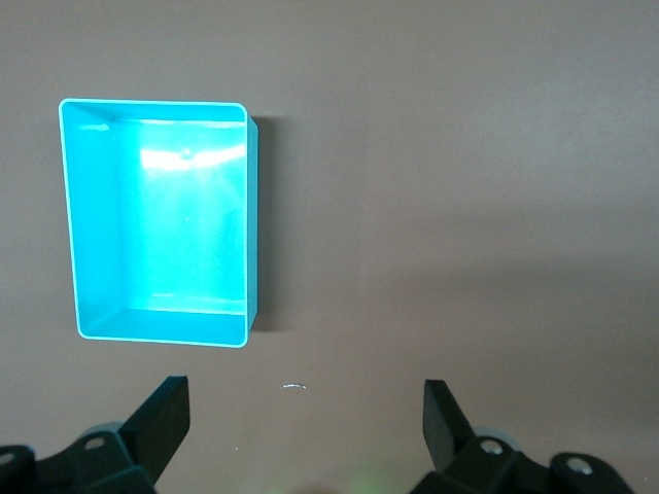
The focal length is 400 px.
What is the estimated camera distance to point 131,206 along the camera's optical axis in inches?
24.33

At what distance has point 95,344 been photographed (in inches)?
26.14

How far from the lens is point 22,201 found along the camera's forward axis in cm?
62.2

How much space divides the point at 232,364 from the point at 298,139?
1.246 feet

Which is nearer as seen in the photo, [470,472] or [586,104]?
[470,472]

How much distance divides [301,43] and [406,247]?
0.33 m

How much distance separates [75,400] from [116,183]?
15.27 inches

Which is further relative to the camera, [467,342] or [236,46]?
[467,342]

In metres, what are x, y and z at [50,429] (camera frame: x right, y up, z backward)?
(-0.496, -0.314, -0.697)

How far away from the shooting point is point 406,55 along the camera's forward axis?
1.846 feet

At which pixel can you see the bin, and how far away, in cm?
(154, 106), 50.7 cm

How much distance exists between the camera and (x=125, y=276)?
63.8 cm

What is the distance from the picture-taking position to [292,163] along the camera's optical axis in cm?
59.7

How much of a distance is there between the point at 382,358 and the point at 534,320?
249 millimetres

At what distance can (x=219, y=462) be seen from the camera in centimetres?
69.8

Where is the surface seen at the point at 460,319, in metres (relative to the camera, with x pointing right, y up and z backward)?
(0.203, -0.108, -0.633)

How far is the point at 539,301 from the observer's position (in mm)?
622

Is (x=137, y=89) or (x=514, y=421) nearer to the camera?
(x=137, y=89)
